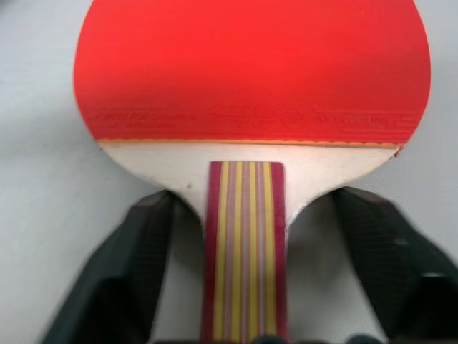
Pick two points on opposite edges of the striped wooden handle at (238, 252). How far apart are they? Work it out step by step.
Actual size ≈ 2.2 cm
Edge pixels: (205, 252), (285, 252)
Size in the image = 285 - 205 = 80 px
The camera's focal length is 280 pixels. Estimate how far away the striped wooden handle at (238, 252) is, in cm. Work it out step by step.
Distance = focal length × actual size / size in the image = 280 × 2.2 / 80 = 7.7 cm
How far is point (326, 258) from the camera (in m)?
0.09
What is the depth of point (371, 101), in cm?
9.7
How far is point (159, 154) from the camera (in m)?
0.10
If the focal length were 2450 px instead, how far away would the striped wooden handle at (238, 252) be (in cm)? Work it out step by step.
Distance = focal length × actual size / size in the image = 2450 × 2.2 / 80 = 67.4 cm
